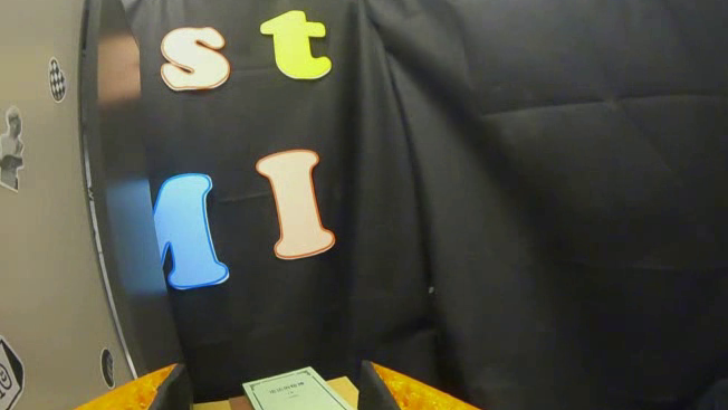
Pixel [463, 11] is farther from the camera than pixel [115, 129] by 43.4 cm.
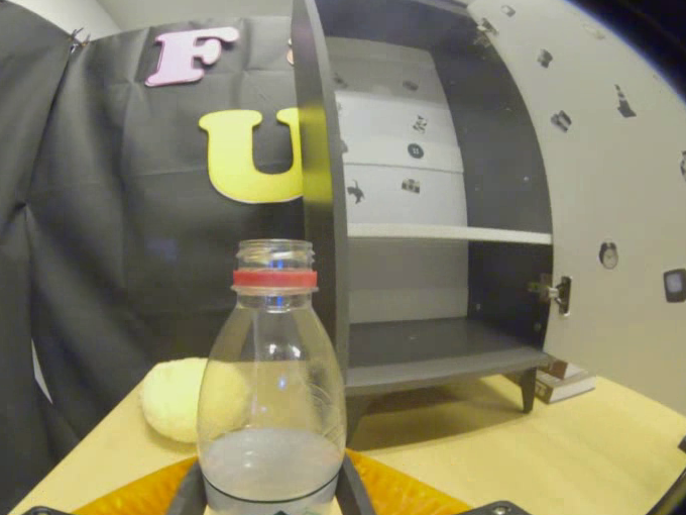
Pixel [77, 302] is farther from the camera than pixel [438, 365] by 18.3 cm.
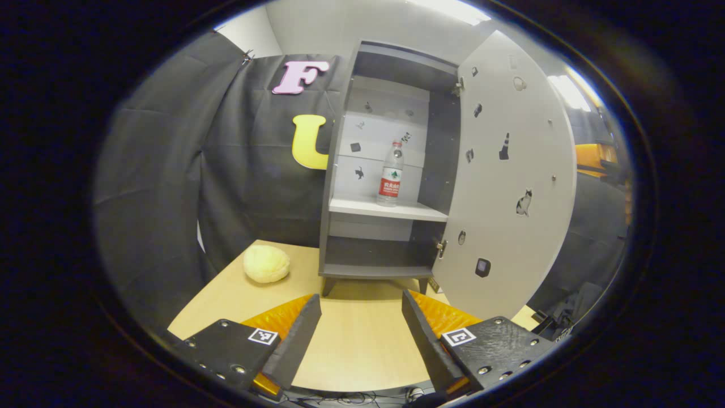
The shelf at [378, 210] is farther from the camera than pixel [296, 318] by 39.3 cm.
